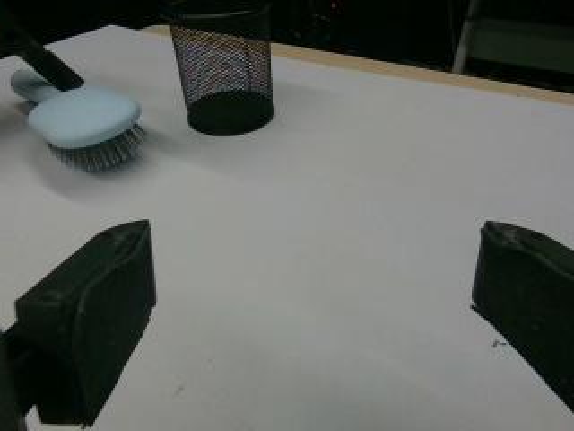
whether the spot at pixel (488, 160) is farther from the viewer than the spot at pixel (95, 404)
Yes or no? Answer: Yes.
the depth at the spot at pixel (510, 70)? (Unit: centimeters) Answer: 163.2
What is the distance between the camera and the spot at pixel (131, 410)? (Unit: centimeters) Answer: 16.8
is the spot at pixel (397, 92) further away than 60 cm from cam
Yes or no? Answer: No.
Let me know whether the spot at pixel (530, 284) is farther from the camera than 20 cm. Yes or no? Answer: No.
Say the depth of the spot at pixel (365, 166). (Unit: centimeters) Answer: 30.1
